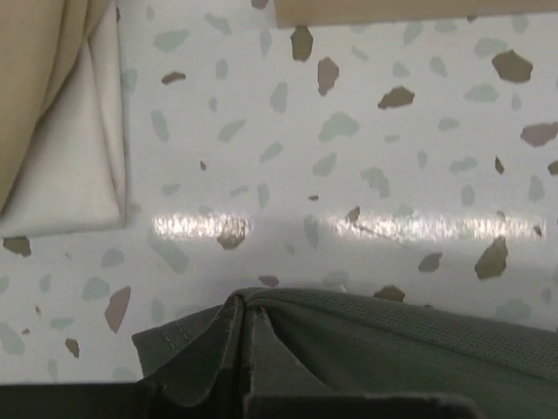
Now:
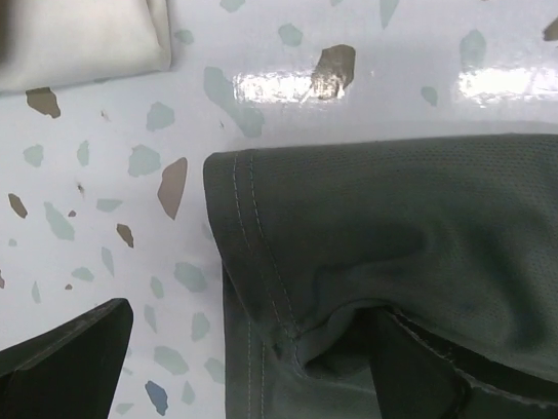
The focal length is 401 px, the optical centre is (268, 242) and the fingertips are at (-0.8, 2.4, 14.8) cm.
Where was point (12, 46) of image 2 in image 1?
[12, 209]
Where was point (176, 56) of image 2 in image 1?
[129, 219]
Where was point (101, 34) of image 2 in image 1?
[79, 204]
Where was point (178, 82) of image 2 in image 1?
[129, 236]
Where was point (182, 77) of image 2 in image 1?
[132, 233]
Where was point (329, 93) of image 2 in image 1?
[230, 246]
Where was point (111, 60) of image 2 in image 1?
[83, 221]
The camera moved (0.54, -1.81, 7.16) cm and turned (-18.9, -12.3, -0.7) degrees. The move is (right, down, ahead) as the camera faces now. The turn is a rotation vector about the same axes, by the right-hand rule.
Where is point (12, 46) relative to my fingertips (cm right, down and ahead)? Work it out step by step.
Match in image 1: (12, 209)
Lens distortion: small
Corrected for the turn = (12, 209) rotated by (18.9, 12.3, 0.7) degrees = (106, 75)
Disparity in x = 106 - 12 = 94 px
Pixels from centre = 106 - 268 = -162 px
Depth = (focal length * move right - pixels from centre * move ahead) / disparity = (401 * 0.54 - (-162) * 7.16) / 94 = (216.54 - (-1159.92)) / 94 = 1376.46 / 94 = 14.6 cm
Right of the camera: about -9.4 cm
Down from the camera: about -7.3 cm
From the fingertips = (right, down, depth) - fingertips = (-9.4, -7.3, 14.6) - (-0.8, 2.4, 14.8) = (-8.6, -9.7, -0.2) cm
Between the fingers? no
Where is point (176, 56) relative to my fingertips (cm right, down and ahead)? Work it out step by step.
Match in image 1: (129, 219)
Lens distortion: small
Corrected for the turn = (129, 219) rotated by (18.9, 12.3, 0.7) degrees = (215, 82)
Disparity in x = 215 - 176 = 39 px
Pixels from centre = 215 - 268 = -53 px
Depth = (focal length * move right - pixels from centre * move ahead) / disparity = (401 * 0.54 - (-53) * 7.16) / 39 = (216.54 - (-379.48)) / 39 = 596.02 / 39 = 15.3 cm
Right of the camera = (x - centre x) * depth / focal length = (176 - 268) * 15.3 / 401 = -3.5 cm
Down from the camera = (y - centre y) * depth / focal length = (56 - 242) * 15.3 / 401 = -7.1 cm
From the fingertips = (right, down, depth) - fingertips = (-3.5, -7.1, 15.3) - (-0.8, 2.4, 14.8) = (-2.7, -9.5, 0.5) cm
Between the fingers? no
